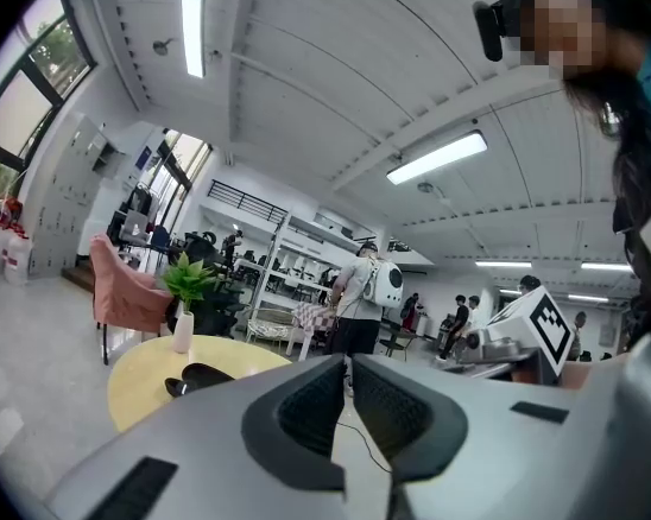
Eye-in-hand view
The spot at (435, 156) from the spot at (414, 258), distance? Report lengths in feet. 14.6 ft.
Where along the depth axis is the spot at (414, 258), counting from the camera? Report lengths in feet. 17.7 ft.
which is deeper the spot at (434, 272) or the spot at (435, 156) The spot at (434, 272).
